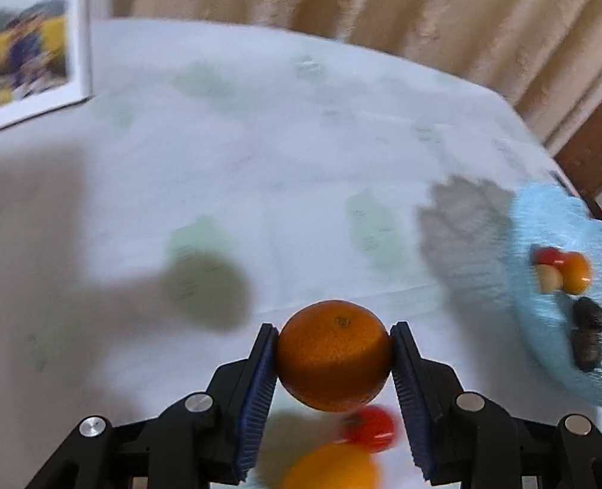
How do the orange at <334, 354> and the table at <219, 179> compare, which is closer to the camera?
That's the orange.
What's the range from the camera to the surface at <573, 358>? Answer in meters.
Close to 0.23 meters.
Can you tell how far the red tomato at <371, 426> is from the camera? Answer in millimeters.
Close to 155 millimeters.
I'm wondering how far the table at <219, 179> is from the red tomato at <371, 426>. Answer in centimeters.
Roughly 18 centimeters.
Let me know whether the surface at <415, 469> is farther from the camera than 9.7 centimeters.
yes
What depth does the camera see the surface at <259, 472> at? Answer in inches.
Around 6 inches.
